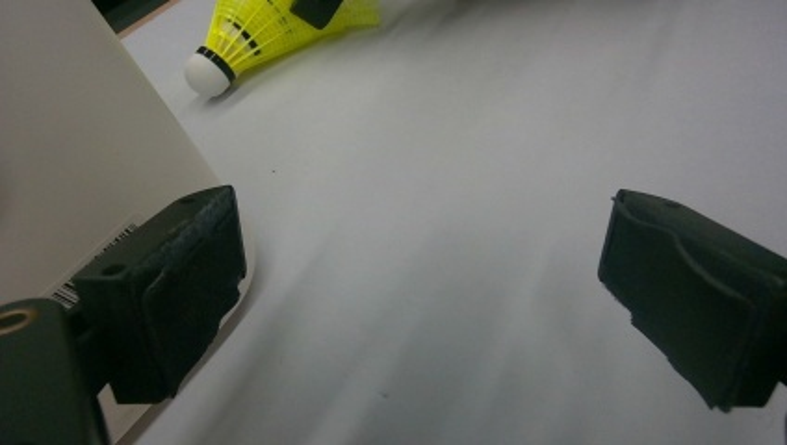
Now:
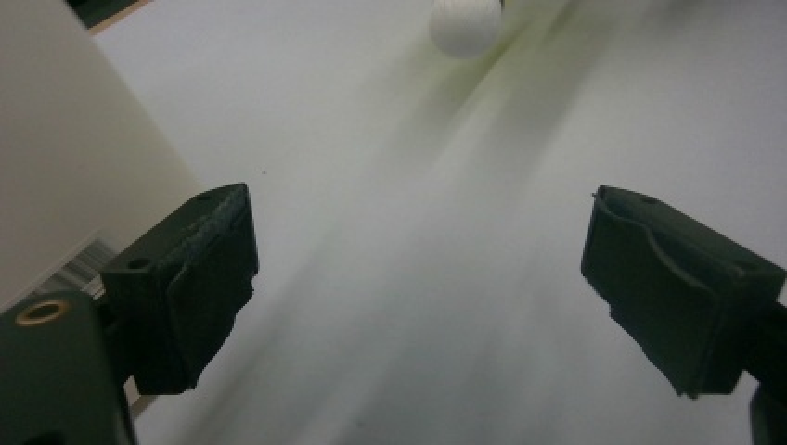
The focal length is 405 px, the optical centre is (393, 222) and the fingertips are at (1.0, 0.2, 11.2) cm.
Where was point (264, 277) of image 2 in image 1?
[271, 274]
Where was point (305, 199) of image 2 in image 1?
[313, 195]
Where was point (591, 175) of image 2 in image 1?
[602, 176]
